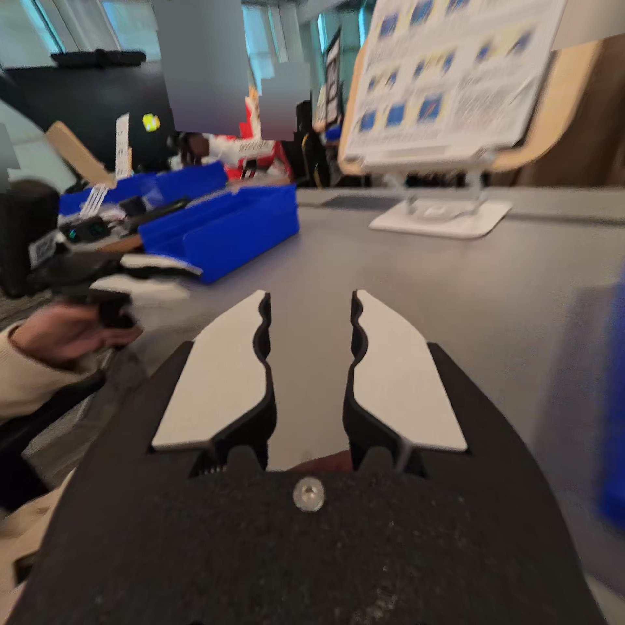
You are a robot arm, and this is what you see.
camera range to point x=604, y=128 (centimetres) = 117.2
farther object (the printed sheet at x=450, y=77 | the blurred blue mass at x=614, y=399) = printed sheet
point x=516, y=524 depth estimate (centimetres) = 4.9
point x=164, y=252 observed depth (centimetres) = 59.3
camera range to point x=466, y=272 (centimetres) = 36.2
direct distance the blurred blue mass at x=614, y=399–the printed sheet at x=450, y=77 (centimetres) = 44.3
